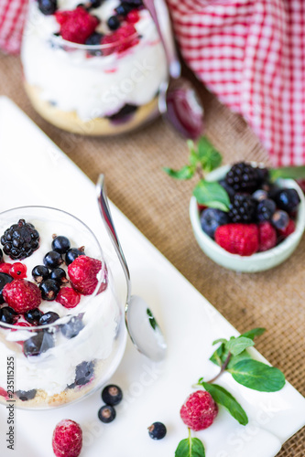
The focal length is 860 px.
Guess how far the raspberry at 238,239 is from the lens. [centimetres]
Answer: 55.8 centimetres or so.
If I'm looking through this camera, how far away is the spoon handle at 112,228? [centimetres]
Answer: About 51.9 centimetres.
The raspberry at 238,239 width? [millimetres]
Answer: I'd say 20 millimetres.
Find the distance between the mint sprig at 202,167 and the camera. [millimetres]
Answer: I'd say 582 millimetres.
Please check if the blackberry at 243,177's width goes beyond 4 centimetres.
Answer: No
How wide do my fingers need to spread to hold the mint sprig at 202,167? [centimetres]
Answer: Looks like 3.5 centimetres.
